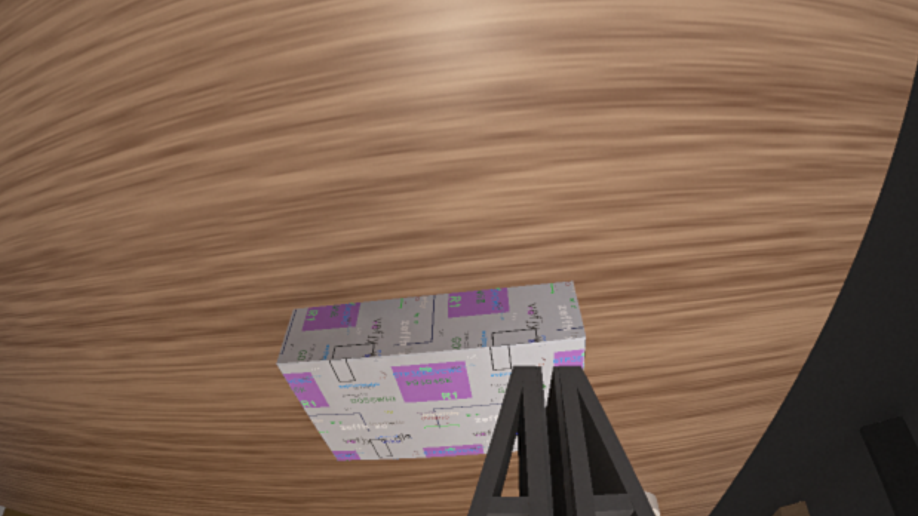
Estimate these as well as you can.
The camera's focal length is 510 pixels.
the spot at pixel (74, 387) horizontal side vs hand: left
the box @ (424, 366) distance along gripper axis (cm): 9.7
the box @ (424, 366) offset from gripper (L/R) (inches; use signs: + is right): -1.5
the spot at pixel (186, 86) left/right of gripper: left
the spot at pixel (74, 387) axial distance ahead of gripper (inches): 5.0
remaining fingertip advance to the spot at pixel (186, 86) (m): 0.131
